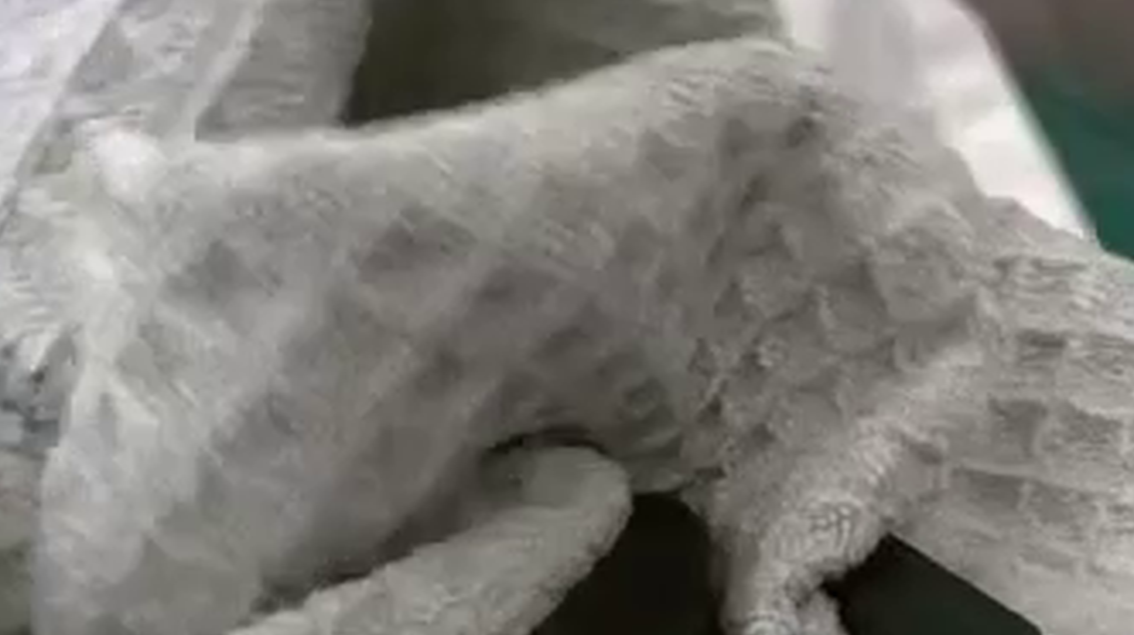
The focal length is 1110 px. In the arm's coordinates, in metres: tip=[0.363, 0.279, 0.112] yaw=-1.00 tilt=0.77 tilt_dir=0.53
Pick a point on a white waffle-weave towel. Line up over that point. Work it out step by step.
White waffle-weave towel: at (667, 322)
Where the gripper would land: (744, 555)
Gap right in the image: about -0.009 m
Gap up in the image: about 0.014 m
Image right, in the arm's axes = (cos(yaw), sin(yaw)) = (cos(-1.00), sin(-1.00)) = (0.540, -0.841)
Image up, in the arm's axes = (-sin(yaw), cos(yaw)) = (0.841, 0.540)
Move = gap right * image right + gap up * image up = -0.009 * (0.540, -0.841) + 0.014 * (0.841, 0.540) = (0.007, 0.015) m
Target = tip + move = (0.363, 0.279) + (0.007, 0.015) = (0.370, 0.294) m
Length of the move = sqrt(0.007^2 + 0.015^2) = 0.017 m
Lined up already (within 0.02 m)? 0.017 < 0.02, so yes
